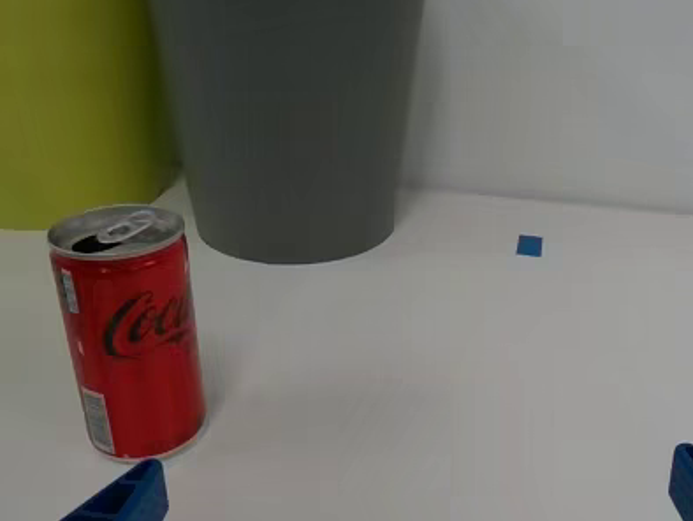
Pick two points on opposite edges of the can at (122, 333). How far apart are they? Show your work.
True span ~ 5.0 cm
Edge pixels: (67, 341), (194, 325)
Span in the image = sqrt((194 - 67)**2 + (341 - 325)**2) = 128 px
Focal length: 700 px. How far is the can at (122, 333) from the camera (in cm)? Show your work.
Depth = focal length * true span / span in the image = 700 * 5.0 / 128 = 27.3 cm
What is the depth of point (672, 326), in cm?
44.1
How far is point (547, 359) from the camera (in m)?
0.400
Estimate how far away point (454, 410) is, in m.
0.352
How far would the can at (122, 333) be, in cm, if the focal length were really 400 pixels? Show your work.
Depth = focal length * true span / span in the image = 400 * 5.0 / 128 = 15.6 cm
